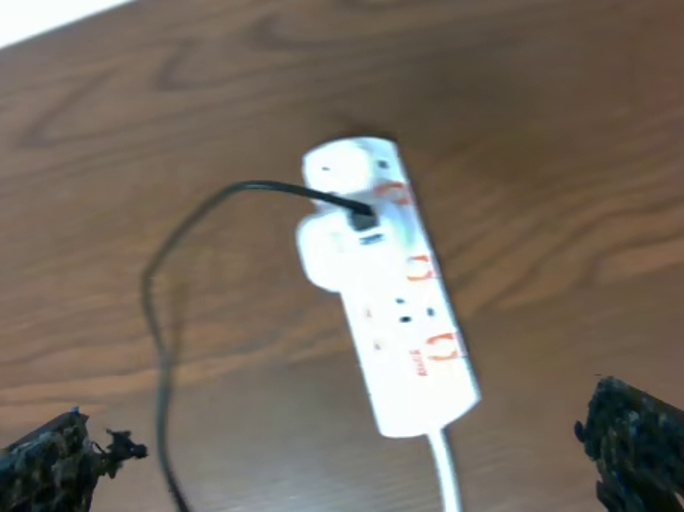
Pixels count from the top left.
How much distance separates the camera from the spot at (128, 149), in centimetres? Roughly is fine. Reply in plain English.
The distance from the camera to the spot at (128, 149) is 41 centimetres.

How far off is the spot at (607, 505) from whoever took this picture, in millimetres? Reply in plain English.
In camera coordinates, the spot at (607, 505) has a depth of 84 millimetres.

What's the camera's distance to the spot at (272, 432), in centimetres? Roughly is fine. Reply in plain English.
From where the picture was taken, the spot at (272, 432) is about 35 centimetres away.

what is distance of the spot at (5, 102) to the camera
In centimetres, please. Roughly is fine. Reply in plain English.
From the viewpoint of this photo, the spot at (5, 102) is 44 centimetres away.

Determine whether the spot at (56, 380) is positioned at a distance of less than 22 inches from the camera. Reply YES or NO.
YES

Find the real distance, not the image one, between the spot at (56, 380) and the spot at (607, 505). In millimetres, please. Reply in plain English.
The actual distance between the spot at (56, 380) and the spot at (607, 505) is close to 405 millimetres.

